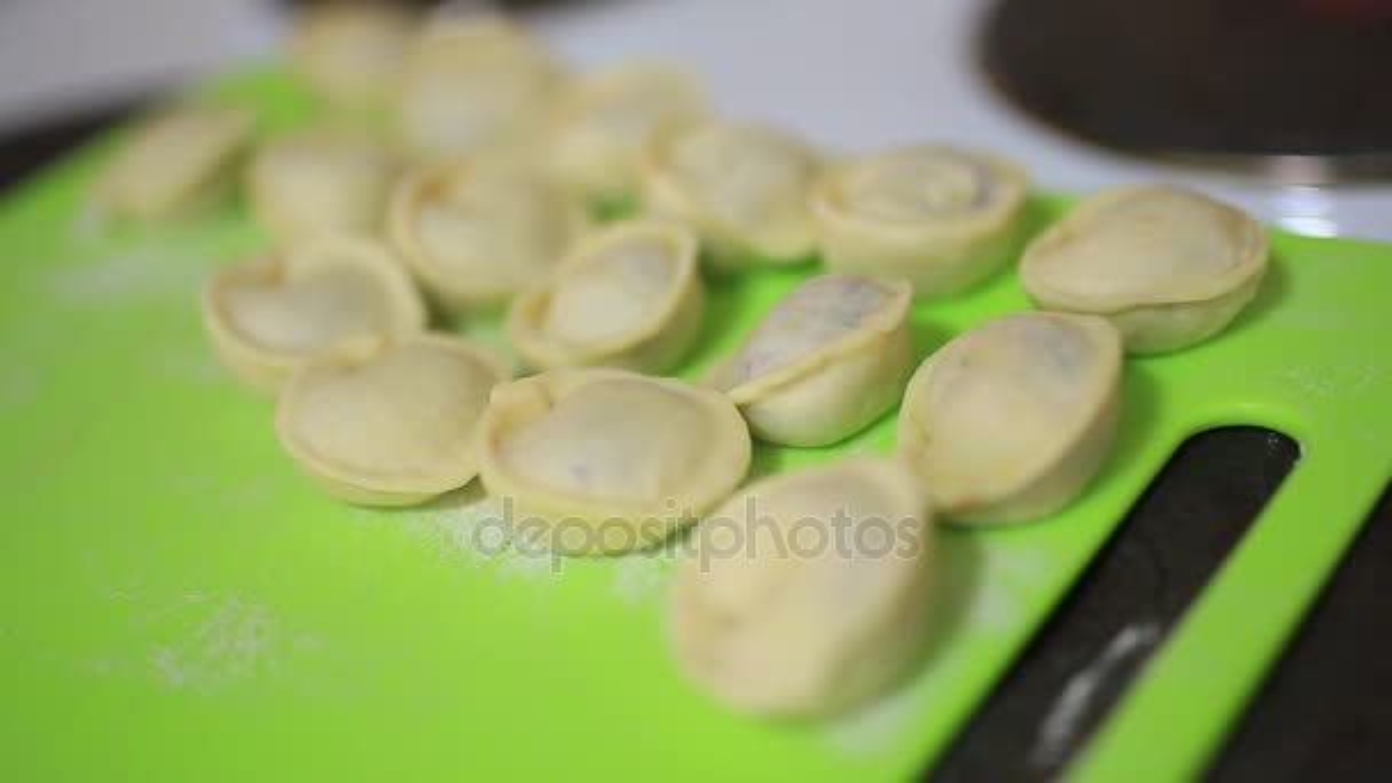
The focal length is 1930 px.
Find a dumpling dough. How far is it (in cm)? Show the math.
Pixel: (607, 456)
Edges: (479, 461), (749, 454)
Size in pixels = sqrt((749 - 479)**2 + (461 - 454)**2) = 270 px
Real size ~ 4.0 cm
Distance from the camera = focal length * real size / size in pixels = 1930 * 4.0 / 270 = 28.6 cm
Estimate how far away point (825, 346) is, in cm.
29.0
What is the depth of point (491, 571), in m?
0.289
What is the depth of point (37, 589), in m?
0.305
